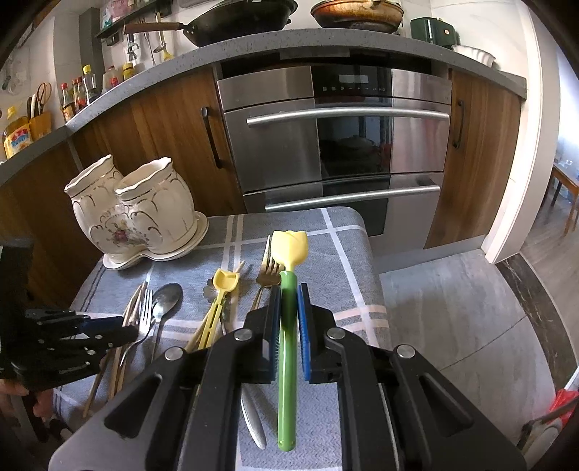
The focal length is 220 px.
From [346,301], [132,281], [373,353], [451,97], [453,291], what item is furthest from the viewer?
[453,291]

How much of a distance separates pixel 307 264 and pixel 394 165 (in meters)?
0.447

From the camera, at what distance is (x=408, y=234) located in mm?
667

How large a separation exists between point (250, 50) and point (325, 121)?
0.749 ft

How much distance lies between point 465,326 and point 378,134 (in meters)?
0.708

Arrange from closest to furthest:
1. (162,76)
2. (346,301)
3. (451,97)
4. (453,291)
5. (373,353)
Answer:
(373,353) → (346,301) → (162,76) → (451,97) → (453,291)

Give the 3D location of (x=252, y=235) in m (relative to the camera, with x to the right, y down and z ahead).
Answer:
(-0.044, -0.003, 0.284)

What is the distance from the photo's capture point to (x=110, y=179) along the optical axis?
0.663ft

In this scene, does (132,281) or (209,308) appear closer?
(209,308)

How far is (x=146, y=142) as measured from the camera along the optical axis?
1.398ft

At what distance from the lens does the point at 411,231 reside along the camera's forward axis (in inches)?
25.99

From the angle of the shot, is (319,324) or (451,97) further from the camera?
(451,97)

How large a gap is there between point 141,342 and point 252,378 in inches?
7.38

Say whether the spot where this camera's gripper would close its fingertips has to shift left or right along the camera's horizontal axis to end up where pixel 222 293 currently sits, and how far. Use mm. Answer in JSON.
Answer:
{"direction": "left", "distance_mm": 63}

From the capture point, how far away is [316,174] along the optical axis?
20.79 inches

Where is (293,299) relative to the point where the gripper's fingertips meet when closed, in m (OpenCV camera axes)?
(0.002, -0.004, -0.014)

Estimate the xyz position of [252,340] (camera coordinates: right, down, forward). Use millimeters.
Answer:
(-13, 39, 77)

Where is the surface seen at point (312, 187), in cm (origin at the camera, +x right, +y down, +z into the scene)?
(6.5, -12.5, 54.4)

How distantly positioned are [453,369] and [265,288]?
27.80 inches

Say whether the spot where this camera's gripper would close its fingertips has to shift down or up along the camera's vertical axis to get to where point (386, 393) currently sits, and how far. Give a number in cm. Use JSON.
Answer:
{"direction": "down", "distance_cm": 1.9}

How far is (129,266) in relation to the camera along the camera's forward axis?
0.254 metres

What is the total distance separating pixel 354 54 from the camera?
0.411m

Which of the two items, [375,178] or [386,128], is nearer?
[386,128]

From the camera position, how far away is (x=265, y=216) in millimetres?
311

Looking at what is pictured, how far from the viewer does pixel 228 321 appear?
7.56 inches

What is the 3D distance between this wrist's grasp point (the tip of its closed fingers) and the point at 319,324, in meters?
0.044

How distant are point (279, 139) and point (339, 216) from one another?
27.6 centimetres
